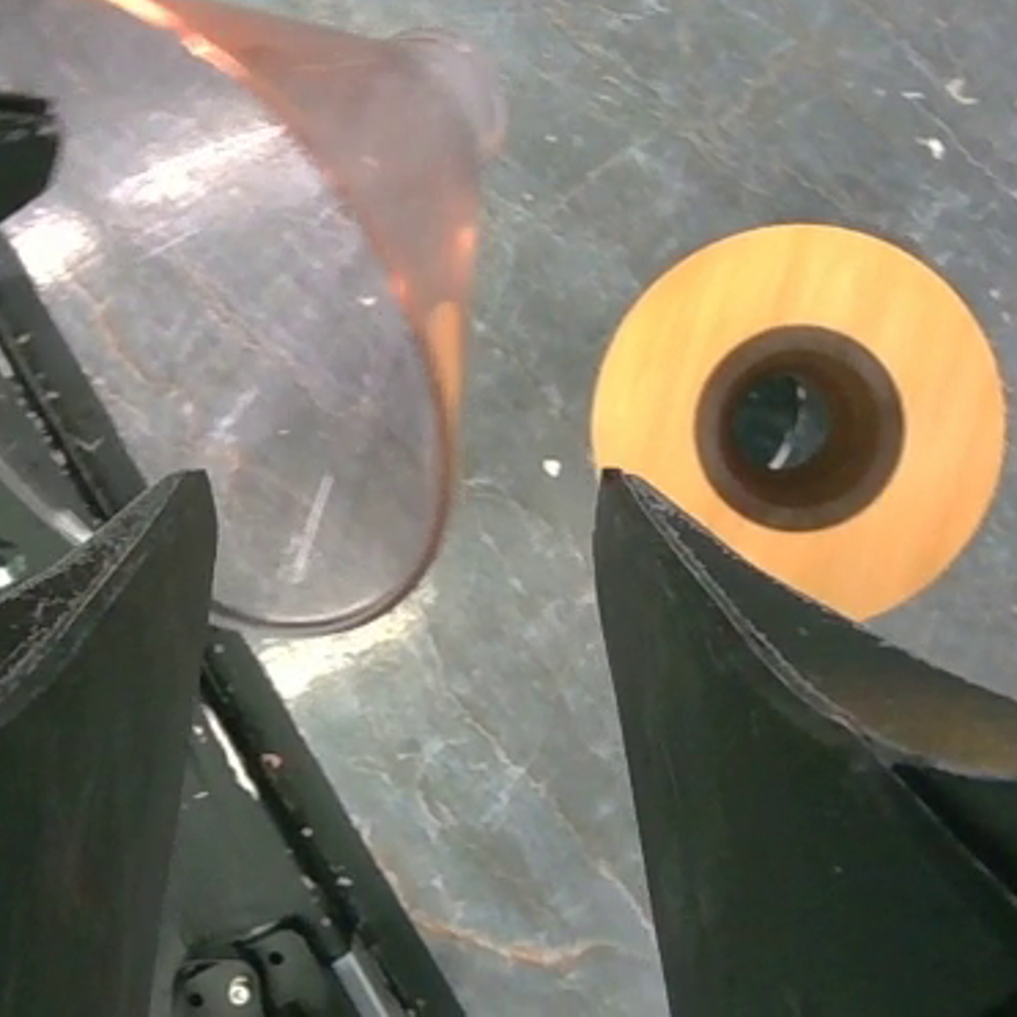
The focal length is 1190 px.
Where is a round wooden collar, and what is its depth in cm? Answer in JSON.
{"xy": [796, 319], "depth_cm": 34.6}
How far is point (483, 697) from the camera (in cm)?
50.1
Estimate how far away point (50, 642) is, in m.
0.091
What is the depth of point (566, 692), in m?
0.498
